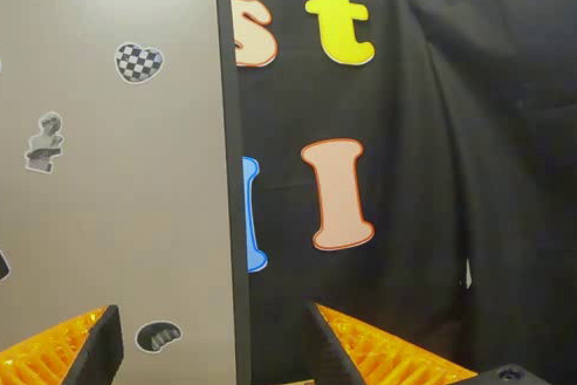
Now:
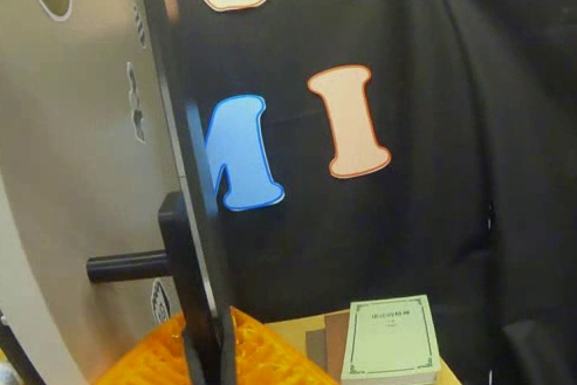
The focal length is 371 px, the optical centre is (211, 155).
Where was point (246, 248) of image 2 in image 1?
hidden
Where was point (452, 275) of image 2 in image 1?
hidden
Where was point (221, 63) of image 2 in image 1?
hidden
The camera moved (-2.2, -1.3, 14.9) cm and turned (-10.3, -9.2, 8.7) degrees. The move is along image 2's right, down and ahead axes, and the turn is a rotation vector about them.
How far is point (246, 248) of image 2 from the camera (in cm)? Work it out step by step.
Same point in image 1: hidden, so can't triangulate
Depth ≈ 93.4 cm
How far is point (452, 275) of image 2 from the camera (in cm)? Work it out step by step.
Same point in image 1: hidden, so can't triangulate
Depth ≈ 85.3 cm
